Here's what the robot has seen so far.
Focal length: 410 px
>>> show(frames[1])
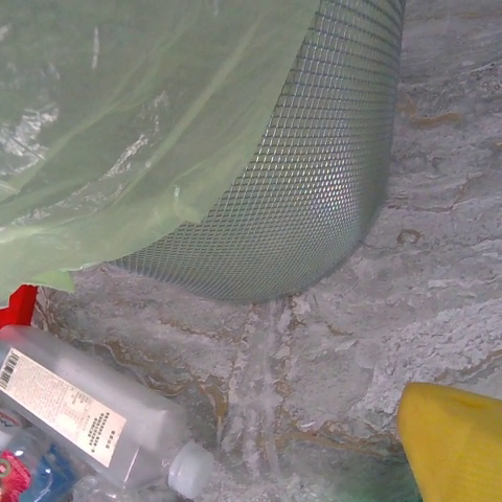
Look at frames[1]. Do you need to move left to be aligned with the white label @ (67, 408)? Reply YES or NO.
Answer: YES
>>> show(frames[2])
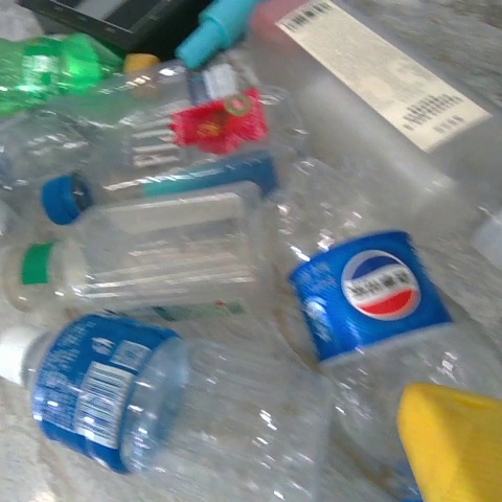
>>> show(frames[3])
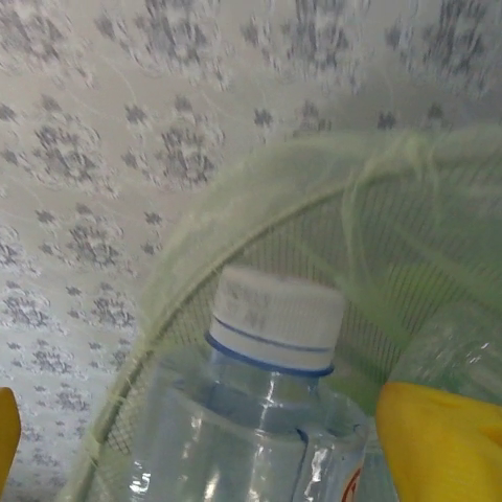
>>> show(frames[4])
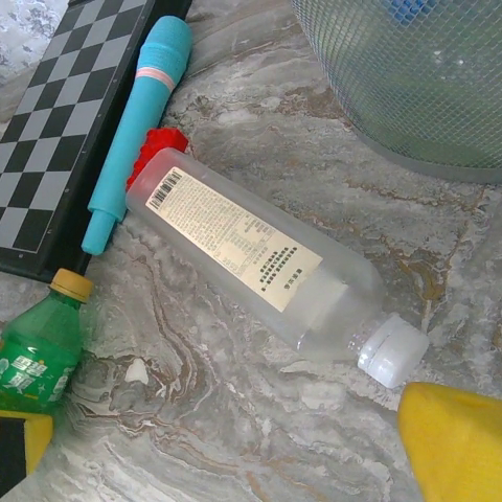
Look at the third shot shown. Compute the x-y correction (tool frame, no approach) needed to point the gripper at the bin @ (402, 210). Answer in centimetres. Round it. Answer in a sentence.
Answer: The sideways and vertical offset from the gripper's axis to the bin @ (402, 210) is 9 centimetres right and 1 centimetre up.
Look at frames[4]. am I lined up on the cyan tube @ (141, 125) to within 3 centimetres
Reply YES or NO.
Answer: NO
